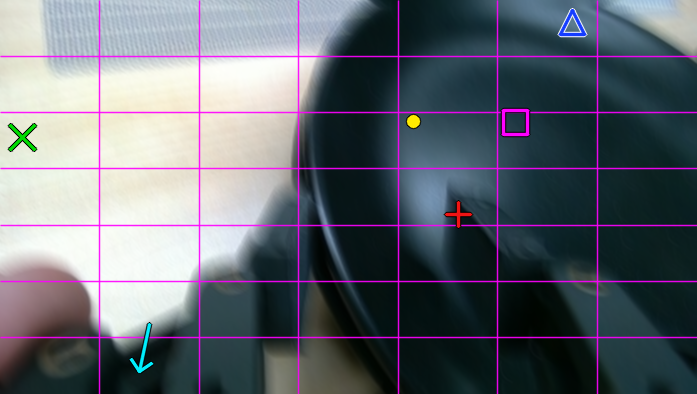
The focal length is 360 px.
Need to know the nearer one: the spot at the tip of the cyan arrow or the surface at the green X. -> the spot at the tip of the cyan arrow
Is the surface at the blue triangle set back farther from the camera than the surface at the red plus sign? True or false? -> true
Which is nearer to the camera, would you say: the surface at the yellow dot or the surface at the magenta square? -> the surface at the yellow dot
